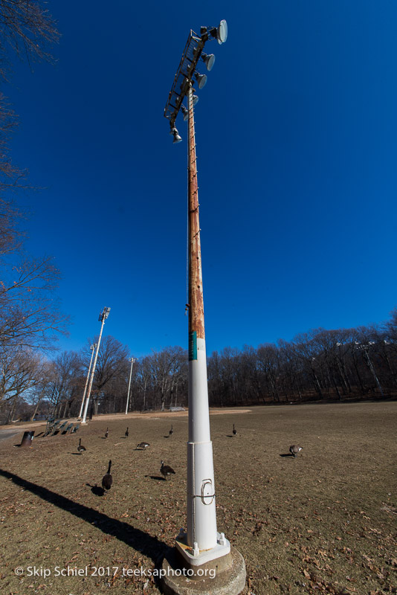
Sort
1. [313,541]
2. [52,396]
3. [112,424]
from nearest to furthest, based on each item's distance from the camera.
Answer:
[313,541], [112,424], [52,396]

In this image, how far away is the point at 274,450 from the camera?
10.1 metres

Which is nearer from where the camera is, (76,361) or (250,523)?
(250,523)

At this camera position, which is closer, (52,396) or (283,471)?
(283,471)

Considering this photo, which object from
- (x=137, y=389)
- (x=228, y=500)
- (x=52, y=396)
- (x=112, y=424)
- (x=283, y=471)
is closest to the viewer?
(x=228, y=500)

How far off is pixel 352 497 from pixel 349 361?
244ft

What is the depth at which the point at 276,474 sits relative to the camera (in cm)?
702

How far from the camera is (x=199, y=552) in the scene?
2.79 m

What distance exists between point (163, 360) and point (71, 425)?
4596 cm

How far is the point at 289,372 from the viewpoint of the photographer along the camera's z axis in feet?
233

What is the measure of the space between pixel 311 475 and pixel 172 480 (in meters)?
4.06

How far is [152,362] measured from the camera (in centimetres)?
6800

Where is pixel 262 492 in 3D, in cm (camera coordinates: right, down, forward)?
(159, 483, 579)

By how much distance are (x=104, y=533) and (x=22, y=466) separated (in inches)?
281

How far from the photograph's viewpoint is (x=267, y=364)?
238 ft

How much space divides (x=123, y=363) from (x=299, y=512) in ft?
176

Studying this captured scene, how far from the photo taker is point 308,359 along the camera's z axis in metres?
64.4

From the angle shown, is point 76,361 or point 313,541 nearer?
point 313,541

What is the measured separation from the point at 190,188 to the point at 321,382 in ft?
264

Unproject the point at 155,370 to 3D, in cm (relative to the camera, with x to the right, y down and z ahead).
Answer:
(-1237, 2062, 6656)

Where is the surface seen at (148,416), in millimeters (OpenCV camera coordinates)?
(-7425, 17656, 34625)

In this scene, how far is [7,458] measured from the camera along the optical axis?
10.3 m

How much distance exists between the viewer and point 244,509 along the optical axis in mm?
4941
